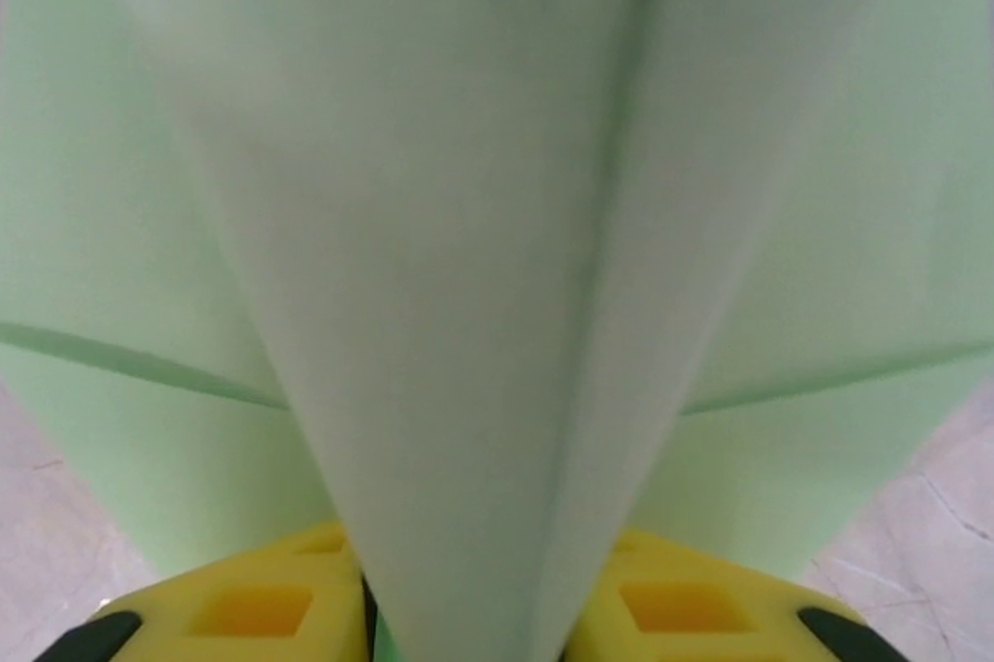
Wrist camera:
range to the paper plane at pixel column 429, row 227 from gripper tips ... 2 inches
